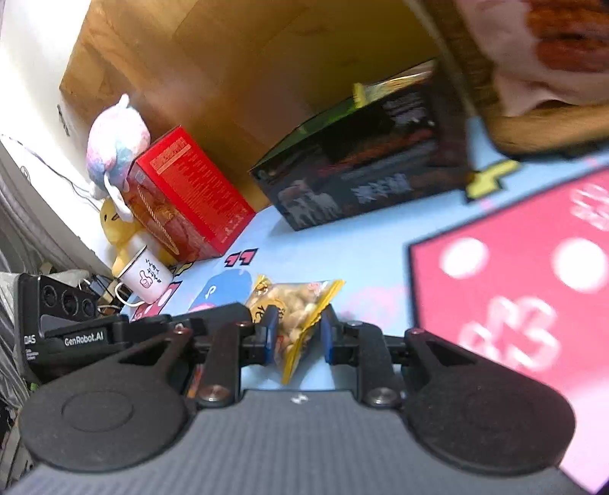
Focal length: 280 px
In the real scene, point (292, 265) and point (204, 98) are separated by 30 cm, point to point.
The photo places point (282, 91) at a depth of 33 cm.
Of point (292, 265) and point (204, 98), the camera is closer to point (292, 265).
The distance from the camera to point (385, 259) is 18 cm.
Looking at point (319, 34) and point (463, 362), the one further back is point (319, 34).
